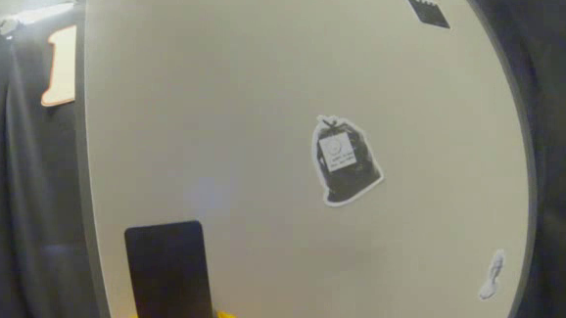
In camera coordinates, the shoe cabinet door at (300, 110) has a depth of 18 centimetres.
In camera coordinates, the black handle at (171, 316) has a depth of 12 centimetres.
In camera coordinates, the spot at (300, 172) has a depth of 17 centimetres.
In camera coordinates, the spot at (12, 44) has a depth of 70 centimetres.
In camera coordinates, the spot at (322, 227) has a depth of 17 centimetres.
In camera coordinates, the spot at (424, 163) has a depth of 19 centimetres.
